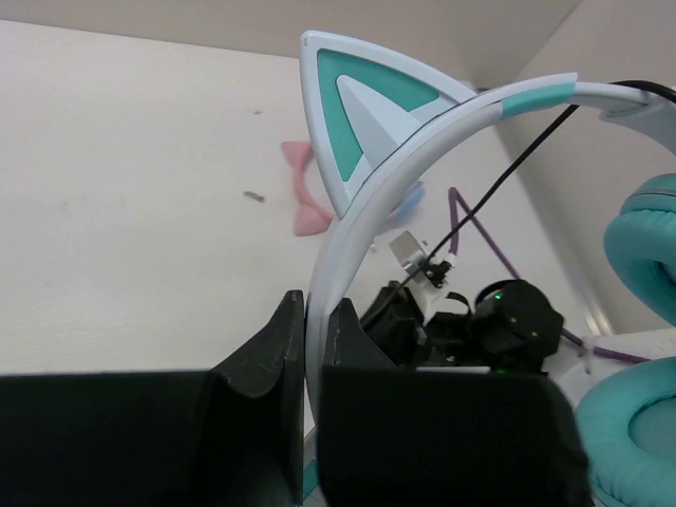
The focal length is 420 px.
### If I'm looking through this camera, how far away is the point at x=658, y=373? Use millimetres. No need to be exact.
166

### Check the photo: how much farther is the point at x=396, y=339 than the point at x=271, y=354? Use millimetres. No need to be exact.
296

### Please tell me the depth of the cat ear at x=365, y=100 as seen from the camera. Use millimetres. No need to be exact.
116

